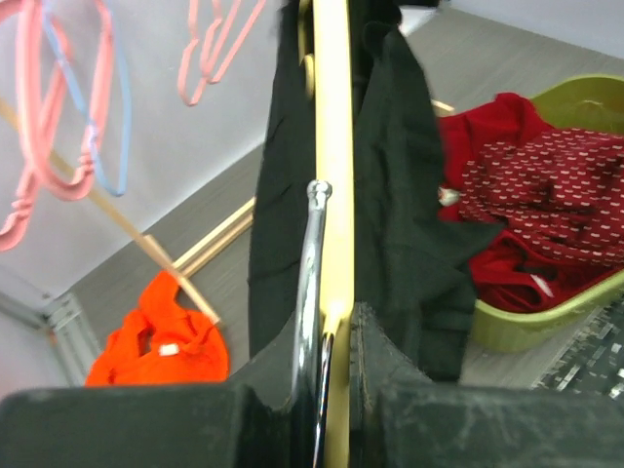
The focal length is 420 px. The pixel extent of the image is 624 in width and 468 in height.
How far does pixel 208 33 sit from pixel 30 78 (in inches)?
16.98

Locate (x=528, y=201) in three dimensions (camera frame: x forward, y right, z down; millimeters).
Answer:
(501, 267, -40)

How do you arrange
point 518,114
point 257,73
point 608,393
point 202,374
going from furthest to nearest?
1. point 257,73
2. point 202,374
3. point 518,114
4. point 608,393

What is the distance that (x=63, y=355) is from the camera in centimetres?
78.6

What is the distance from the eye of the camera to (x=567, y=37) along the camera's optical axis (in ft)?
2.910

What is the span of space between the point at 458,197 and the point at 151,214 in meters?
0.620

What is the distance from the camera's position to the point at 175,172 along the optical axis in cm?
88.2

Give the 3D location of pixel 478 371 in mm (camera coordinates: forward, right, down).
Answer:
(554, 225, 187)

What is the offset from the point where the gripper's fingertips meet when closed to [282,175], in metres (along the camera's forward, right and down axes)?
(0.050, -0.021, -0.046)

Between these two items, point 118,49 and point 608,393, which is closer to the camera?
point 608,393

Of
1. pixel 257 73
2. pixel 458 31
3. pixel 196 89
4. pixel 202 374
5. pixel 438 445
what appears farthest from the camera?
pixel 458 31

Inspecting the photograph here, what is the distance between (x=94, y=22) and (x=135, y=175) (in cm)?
27.5

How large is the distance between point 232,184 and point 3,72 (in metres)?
0.407

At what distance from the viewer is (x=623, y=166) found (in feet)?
1.390

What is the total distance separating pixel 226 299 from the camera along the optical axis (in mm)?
731

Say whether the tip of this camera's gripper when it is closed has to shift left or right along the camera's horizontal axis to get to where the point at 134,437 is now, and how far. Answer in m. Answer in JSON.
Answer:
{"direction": "left", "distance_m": 0.020}

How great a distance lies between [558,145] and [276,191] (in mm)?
477

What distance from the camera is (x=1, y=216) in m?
0.722

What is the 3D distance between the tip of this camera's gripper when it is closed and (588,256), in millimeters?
401

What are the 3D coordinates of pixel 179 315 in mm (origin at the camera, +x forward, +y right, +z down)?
(701, -215, 133)

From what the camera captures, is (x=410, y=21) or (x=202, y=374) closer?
(x=202, y=374)

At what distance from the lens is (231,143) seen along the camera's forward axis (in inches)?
36.56

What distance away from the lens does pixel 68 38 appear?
2.084 feet

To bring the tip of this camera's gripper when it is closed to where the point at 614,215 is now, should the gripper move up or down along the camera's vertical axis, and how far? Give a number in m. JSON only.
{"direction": "up", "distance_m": 0.038}

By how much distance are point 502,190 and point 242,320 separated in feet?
1.460

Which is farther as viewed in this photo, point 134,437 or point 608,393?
point 608,393

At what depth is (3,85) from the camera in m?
0.630
